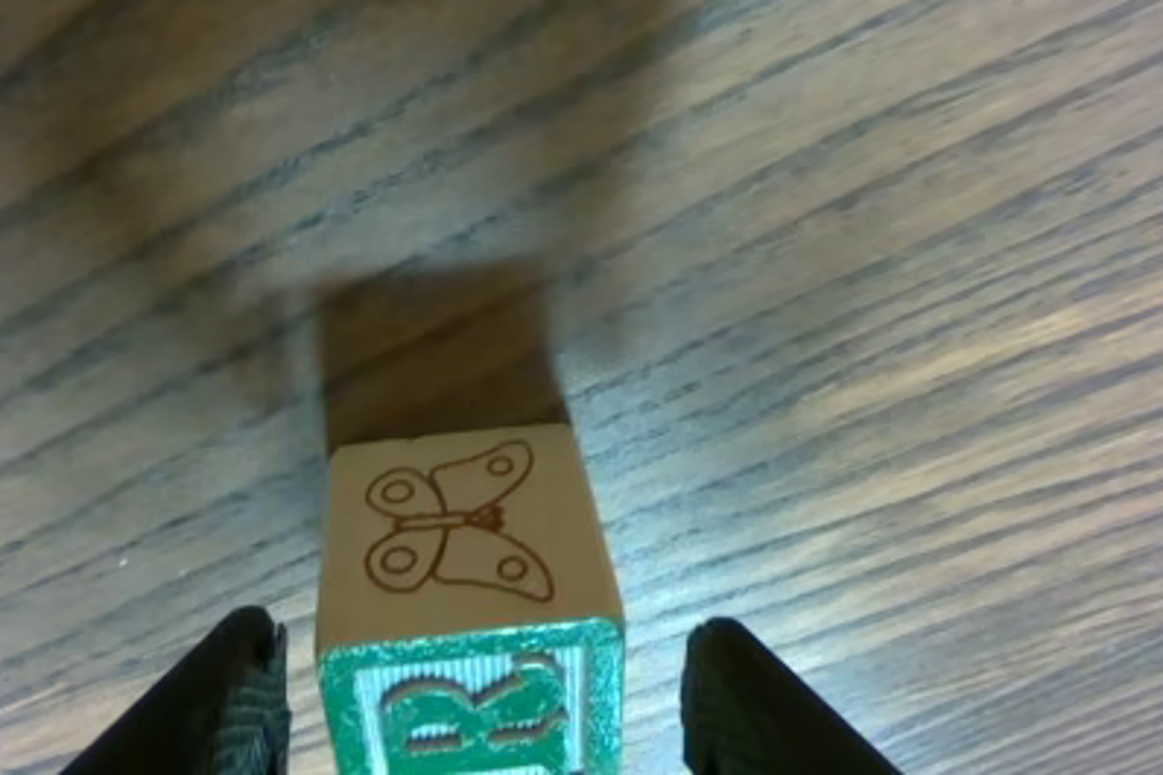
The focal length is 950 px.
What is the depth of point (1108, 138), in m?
0.104
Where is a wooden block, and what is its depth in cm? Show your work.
Position in the image: (468, 612)
Edge pixels: (318, 639), (620, 606)
Span in pixels = √((620 − 318)² + (639 − 606)²) = 304 px
Real span ≈ 2.9 cm
Distance = focal length × real span ÷ span in pixels = 950 × 2.9 ÷ 304 = 9.1 cm
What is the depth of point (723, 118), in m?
0.098
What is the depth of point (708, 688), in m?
0.086
